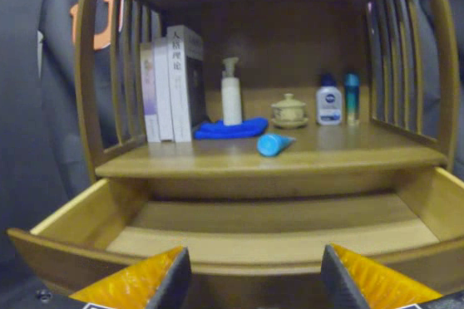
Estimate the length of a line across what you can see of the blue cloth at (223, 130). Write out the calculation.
Physical span ≈ 15.8 cm
Edge pixels: (192, 133), (267, 126)
Span in the image = √((267 - 192)² + (133 - 126)²) = 75 px
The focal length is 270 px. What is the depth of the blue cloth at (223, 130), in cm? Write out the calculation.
Depth = focal length × physical span / span in the image = 270 × 15.8 / 75 = 56.9 cm
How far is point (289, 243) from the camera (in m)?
0.347
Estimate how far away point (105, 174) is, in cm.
34.7
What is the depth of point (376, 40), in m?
0.572
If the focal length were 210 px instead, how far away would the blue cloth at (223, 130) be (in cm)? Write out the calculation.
Depth = focal length × physical span / span in the image = 210 × 15.8 / 75 = 44.2 cm
